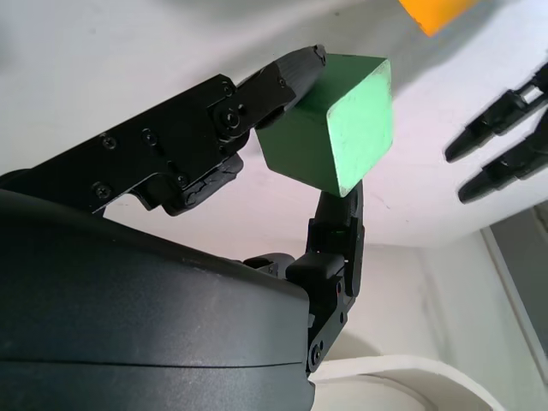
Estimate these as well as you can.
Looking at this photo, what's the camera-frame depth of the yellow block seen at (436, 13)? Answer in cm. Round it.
approximately 19 cm
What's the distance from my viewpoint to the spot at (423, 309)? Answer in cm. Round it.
approximately 82 cm
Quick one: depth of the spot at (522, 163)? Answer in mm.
approximately 286 mm
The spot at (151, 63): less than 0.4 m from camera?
yep
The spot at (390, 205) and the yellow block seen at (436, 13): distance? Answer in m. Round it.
approximately 0.48 m
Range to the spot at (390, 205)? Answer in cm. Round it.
approximately 64 cm
